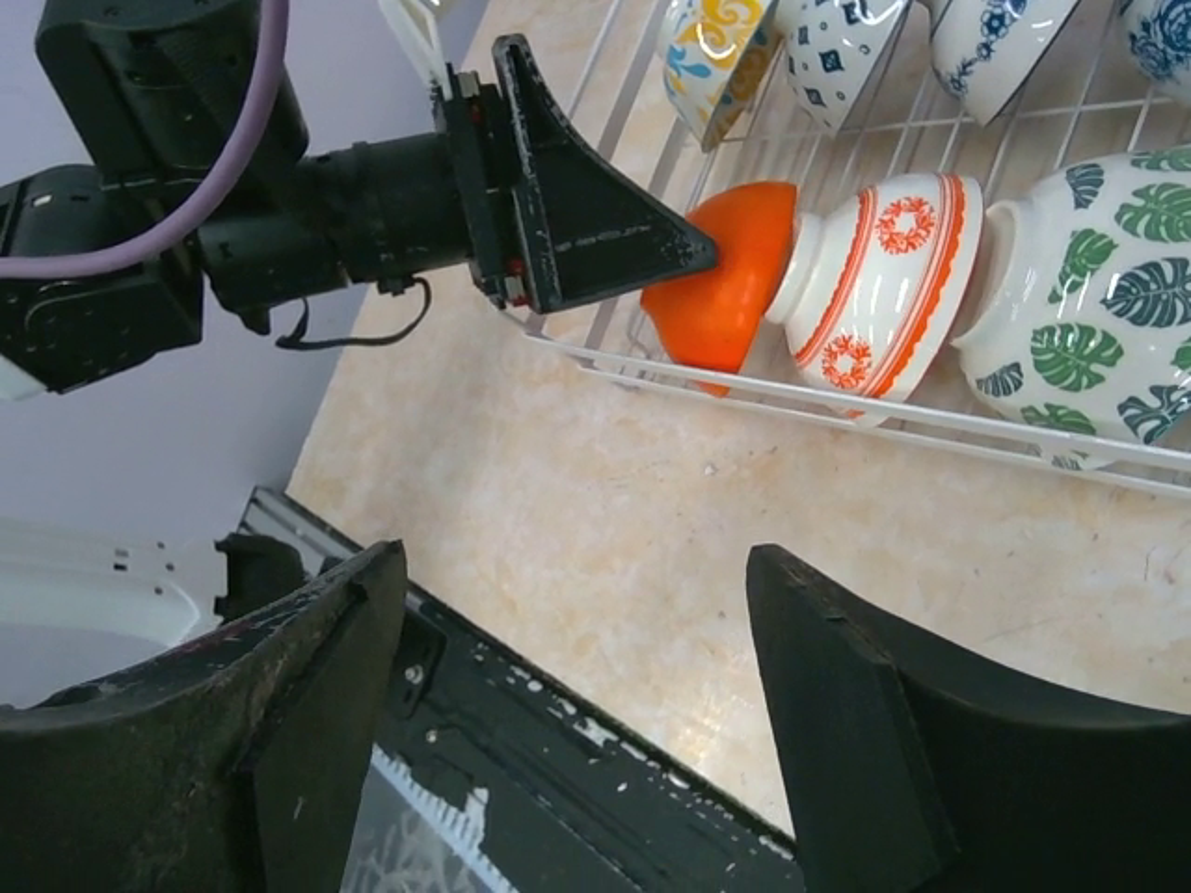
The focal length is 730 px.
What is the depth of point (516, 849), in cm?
46.1
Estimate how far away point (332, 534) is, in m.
0.714
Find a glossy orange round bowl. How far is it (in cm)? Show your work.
Pixel: (704, 315)
Opposite edges: (676, 362), (761, 182)
Size in the image = sqrt((761 - 676)**2 + (362 - 182)**2) = 199 px
Physical size ~ 9.3 cm
Distance from the camera = focal length * physical size / size in the image = 730 * 9.3 / 199 = 34.1 cm
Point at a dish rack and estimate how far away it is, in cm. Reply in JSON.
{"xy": [1085, 106], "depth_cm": 36.0}
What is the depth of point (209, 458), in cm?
80.1
